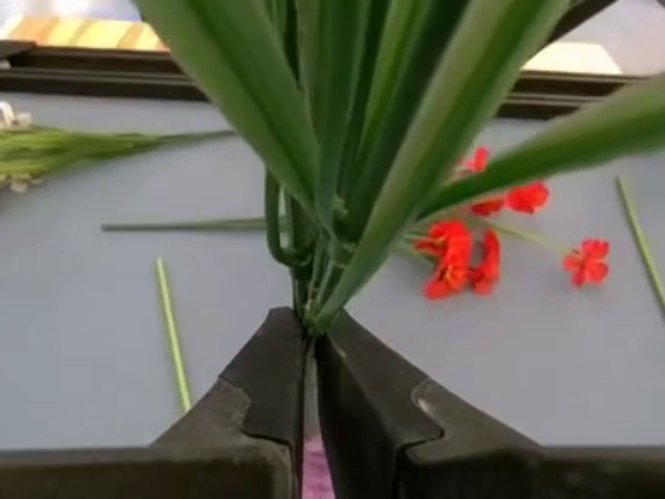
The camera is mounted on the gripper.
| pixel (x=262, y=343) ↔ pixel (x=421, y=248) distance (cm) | 35.5 |
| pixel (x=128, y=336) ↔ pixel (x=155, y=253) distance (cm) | 7.6 |
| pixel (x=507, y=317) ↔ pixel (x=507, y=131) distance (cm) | 24.0 |
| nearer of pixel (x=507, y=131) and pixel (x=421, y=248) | pixel (x=421, y=248) |
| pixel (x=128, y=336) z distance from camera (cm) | 36.0 |
